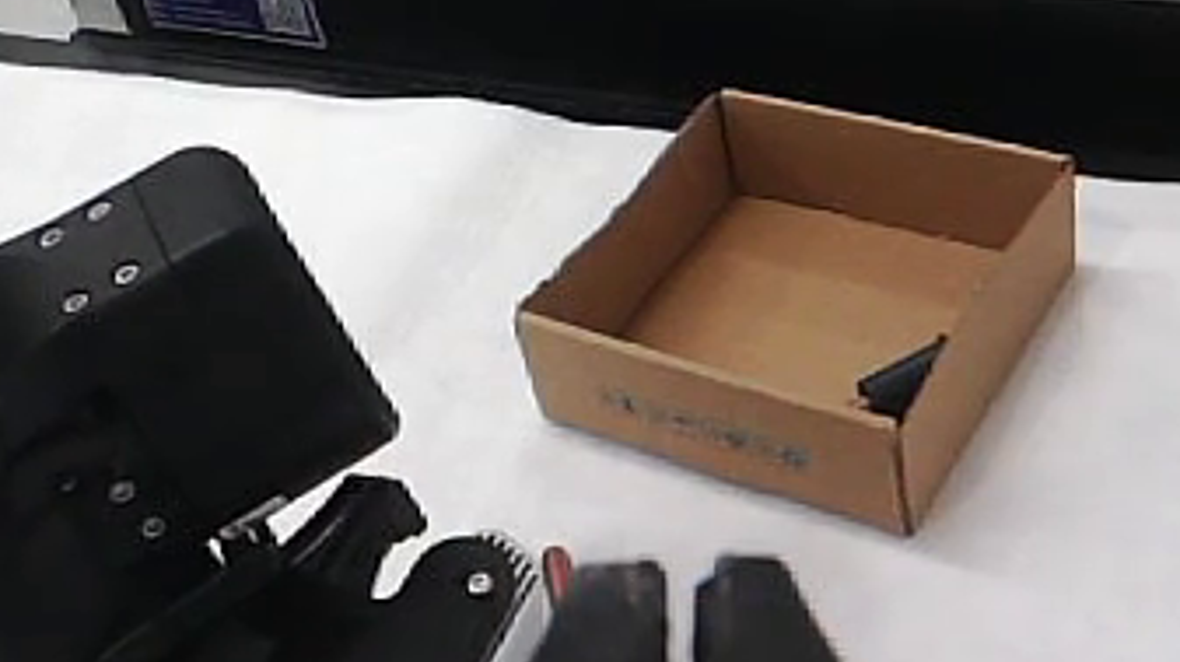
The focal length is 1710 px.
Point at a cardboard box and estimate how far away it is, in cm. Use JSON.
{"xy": [733, 401], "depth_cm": 54.9}
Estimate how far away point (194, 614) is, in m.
0.348
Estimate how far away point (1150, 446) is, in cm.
56.3
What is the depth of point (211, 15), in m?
0.932
